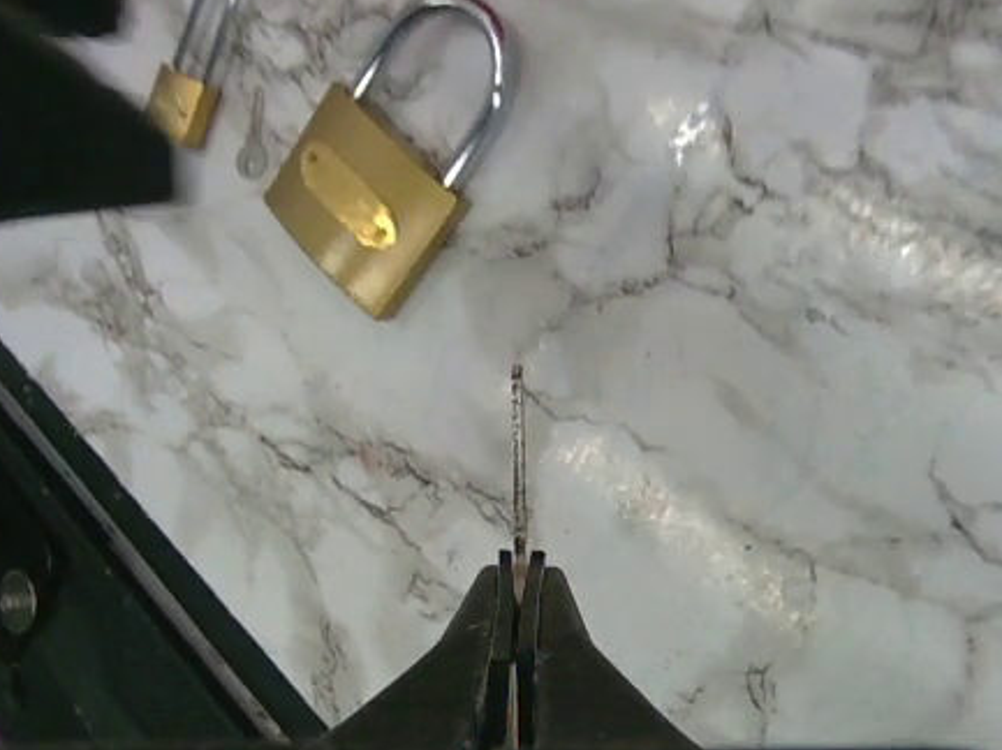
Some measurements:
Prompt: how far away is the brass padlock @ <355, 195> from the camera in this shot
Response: 29.9 centimeters.

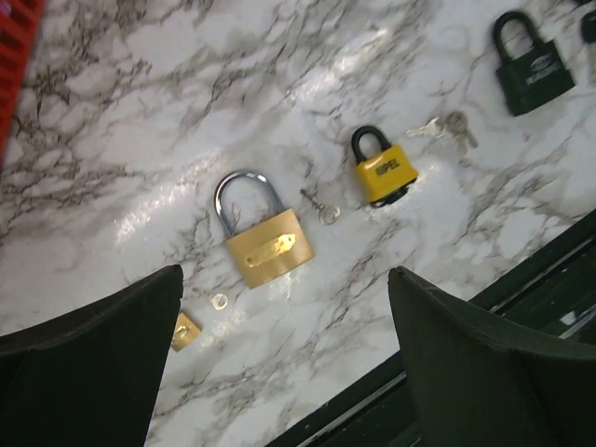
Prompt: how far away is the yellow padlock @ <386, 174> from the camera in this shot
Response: 31.3 centimeters.

